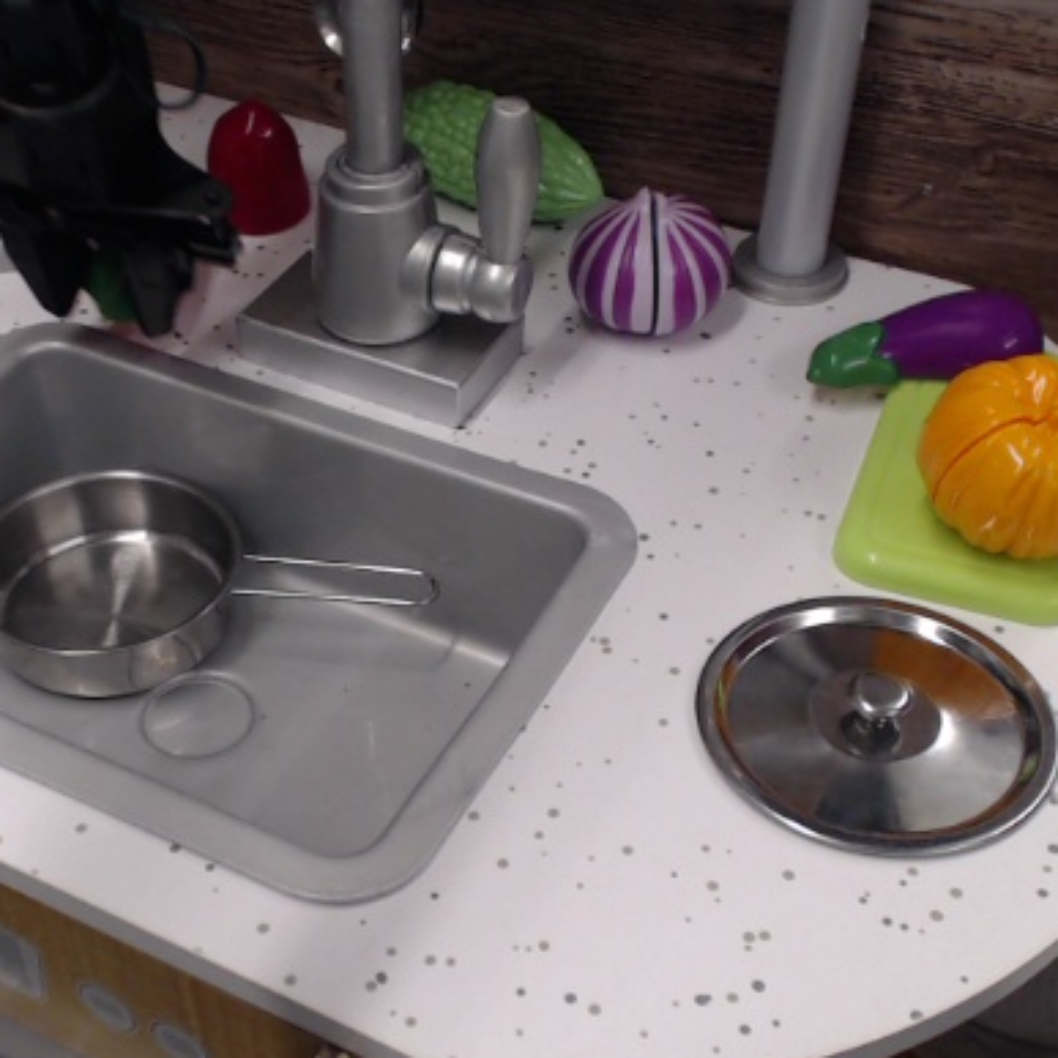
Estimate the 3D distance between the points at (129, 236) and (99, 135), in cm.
4.8
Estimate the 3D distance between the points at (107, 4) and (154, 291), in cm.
10.6
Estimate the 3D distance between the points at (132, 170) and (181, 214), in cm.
2.4
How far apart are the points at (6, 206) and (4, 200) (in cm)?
0.2
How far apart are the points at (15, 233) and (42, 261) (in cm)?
1.8
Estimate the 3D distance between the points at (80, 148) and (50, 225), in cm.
5.3
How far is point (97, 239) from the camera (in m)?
0.550
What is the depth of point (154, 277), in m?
0.544
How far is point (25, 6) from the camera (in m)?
0.457
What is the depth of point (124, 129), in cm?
51.9
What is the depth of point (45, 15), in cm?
45.9
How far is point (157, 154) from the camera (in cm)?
53.3
